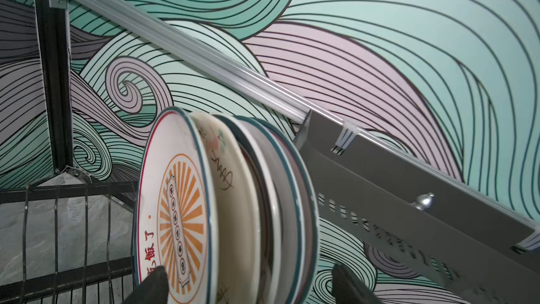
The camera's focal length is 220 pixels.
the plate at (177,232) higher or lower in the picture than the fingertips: higher
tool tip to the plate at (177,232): 0.104 meters
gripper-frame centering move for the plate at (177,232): left 0.059 meters, down 0.048 meters
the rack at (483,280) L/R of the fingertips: right
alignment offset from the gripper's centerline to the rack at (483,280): right 0.221 meters, down 0.102 meters
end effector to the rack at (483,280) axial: 0.070 meters
